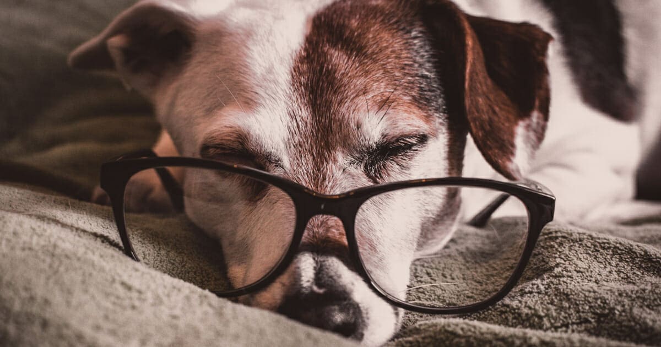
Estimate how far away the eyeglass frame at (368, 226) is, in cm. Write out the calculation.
Opposite edges: (99, 184), (554, 218)
True size ≈ 14.9 cm
Size in the image = √((554 - 99)² + (218 - 184)²) = 456 px
Focal length ≈ 1170 px
Depth = focal length × true size / size in the image = 1170 × 14.9 / 456 = 38.2 cm
